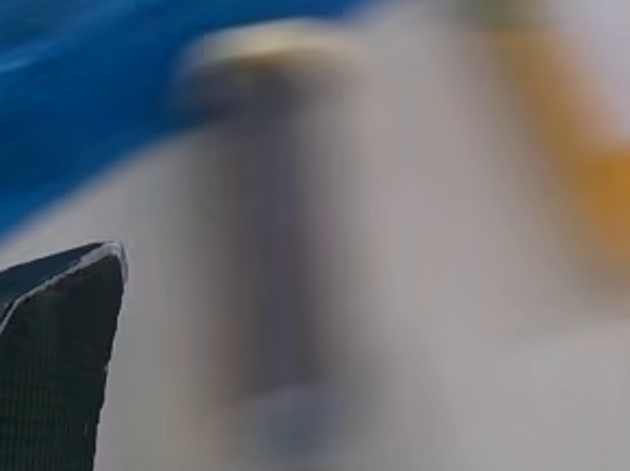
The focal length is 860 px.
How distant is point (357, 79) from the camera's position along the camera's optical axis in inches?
9.73

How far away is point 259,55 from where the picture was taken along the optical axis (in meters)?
0.21

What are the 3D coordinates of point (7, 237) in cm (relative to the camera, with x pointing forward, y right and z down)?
(22.1, -7.7, 0.0)

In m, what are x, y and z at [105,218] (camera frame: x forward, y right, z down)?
(0.223, -0.053, -0.005)

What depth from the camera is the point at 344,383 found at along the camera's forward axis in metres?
0.18

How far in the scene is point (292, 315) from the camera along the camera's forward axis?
173 mm

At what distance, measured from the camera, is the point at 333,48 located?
0.845ft

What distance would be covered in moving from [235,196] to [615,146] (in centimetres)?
8.8

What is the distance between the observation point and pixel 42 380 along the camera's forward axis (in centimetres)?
8.0

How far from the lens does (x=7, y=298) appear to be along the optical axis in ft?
0.25

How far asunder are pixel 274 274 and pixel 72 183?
0.255ft

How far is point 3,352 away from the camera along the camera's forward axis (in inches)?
2.85

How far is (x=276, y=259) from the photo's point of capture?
0.593 ft

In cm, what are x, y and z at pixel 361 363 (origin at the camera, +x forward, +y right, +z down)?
(18.6, 1.0, 2.7)
